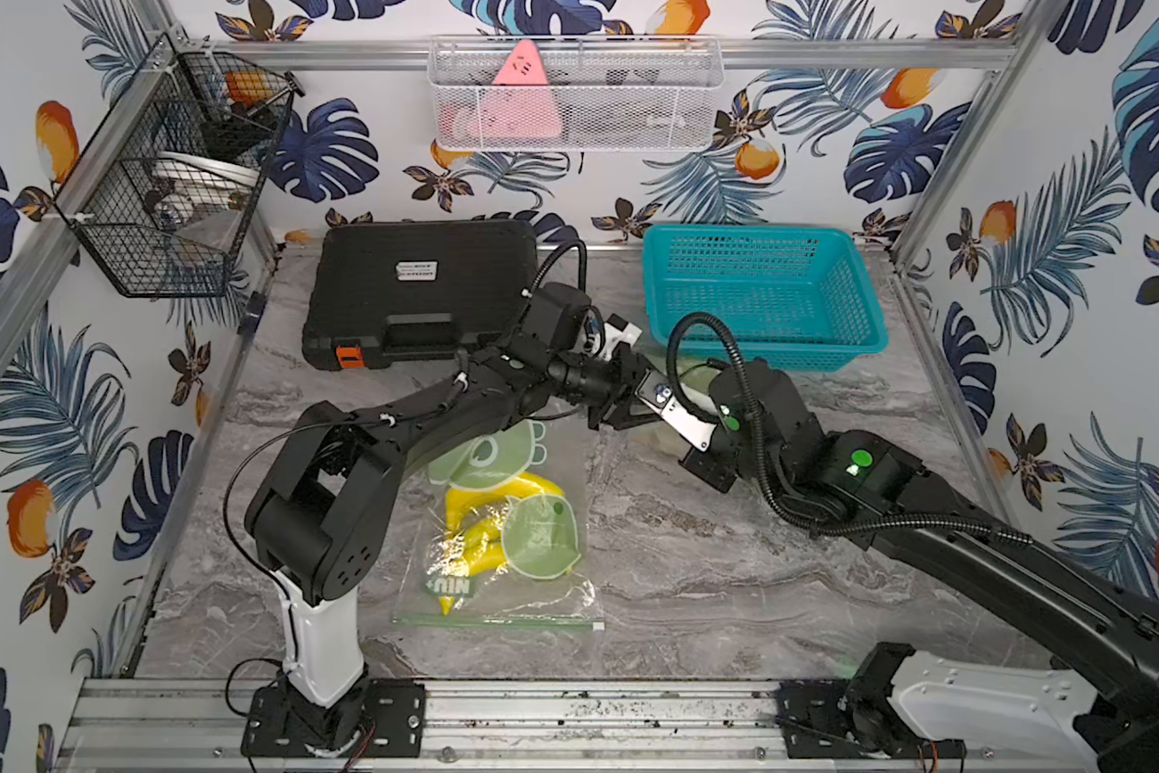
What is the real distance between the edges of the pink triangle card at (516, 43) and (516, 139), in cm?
12.8
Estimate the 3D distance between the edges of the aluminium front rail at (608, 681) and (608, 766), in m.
0.08
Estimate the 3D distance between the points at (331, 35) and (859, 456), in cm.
85.9
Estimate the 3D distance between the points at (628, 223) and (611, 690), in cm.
78.2
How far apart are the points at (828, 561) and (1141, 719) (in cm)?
46.2
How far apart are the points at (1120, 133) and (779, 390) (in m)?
0.61
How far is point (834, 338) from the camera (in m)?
1.10
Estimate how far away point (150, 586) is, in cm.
90.6
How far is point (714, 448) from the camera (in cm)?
65.5
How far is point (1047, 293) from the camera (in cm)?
90.4
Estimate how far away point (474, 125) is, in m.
0.91
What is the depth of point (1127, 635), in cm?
42.1
